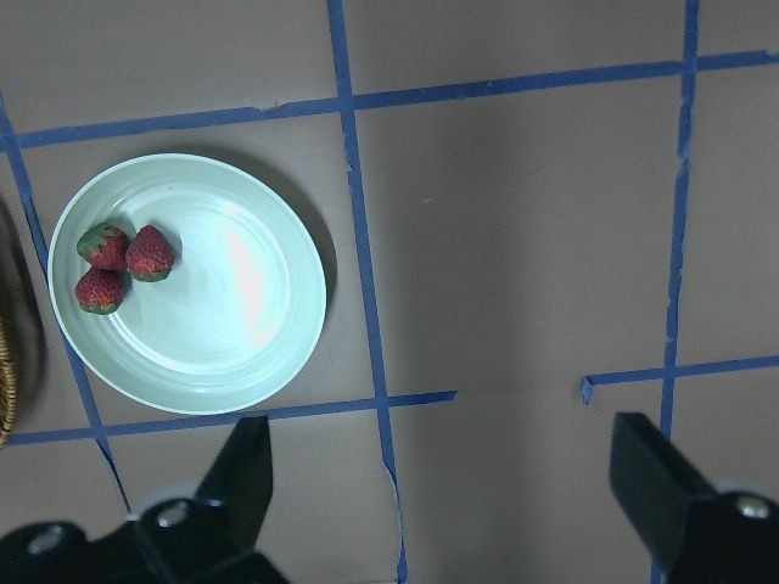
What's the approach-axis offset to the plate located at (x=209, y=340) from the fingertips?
276mm

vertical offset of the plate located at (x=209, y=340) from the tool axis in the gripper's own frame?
59mm down

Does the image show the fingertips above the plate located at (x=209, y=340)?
No

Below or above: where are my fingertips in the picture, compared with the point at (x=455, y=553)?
Above

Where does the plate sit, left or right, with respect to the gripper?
Left

